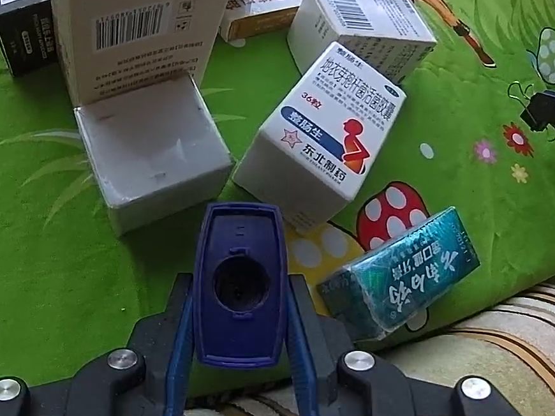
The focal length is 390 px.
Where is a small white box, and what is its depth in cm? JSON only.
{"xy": [152, 159], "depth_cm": 12.4}
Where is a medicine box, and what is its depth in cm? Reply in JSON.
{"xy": [323, 138], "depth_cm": 13.6}
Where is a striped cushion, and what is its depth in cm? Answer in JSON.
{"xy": [531, 351], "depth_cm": 12.8}
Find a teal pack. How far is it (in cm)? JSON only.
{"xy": [399, 272], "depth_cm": 13.5}
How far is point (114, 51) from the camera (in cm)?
11.2
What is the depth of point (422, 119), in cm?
21.2
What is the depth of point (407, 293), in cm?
13.3
